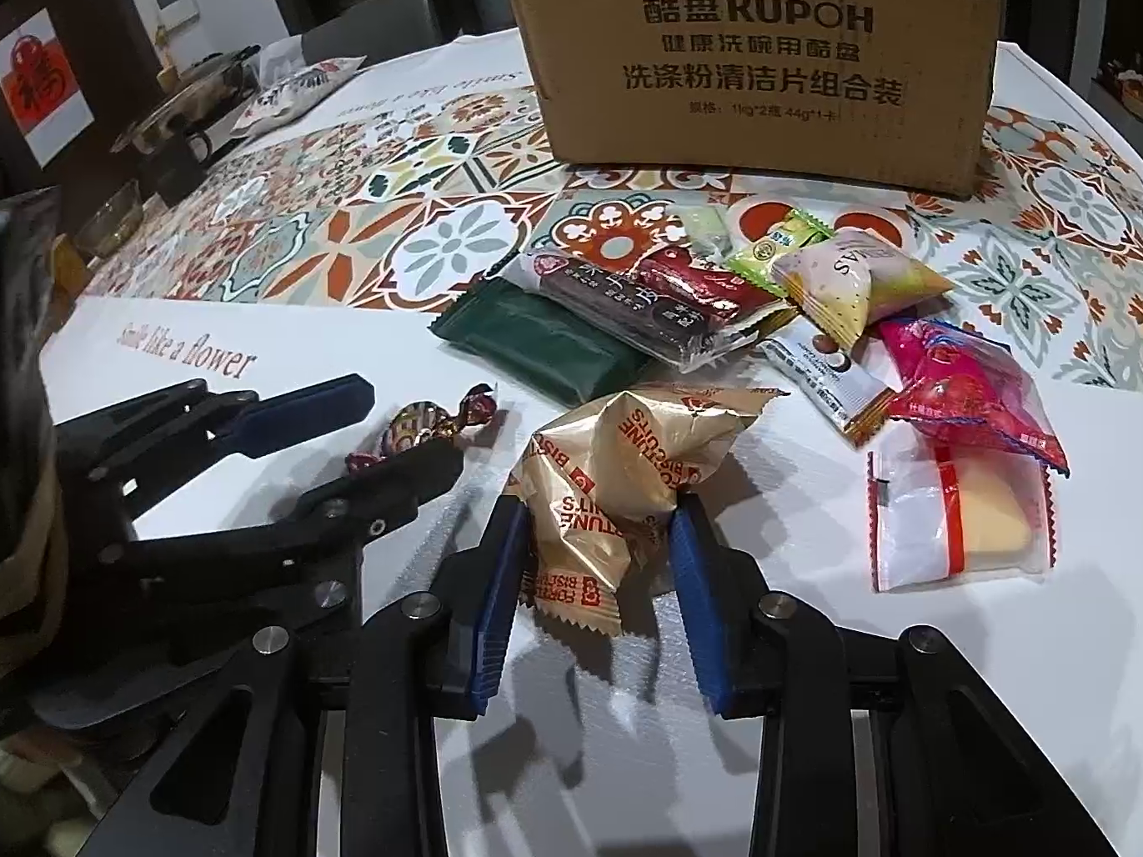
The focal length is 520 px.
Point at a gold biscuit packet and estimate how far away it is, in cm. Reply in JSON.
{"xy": [600, 475], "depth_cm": 11.0}
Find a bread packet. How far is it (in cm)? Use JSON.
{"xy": [850, 280], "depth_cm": 15.2}
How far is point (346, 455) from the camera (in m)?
0.181
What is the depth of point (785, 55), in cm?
18.6
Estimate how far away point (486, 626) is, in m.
0.075
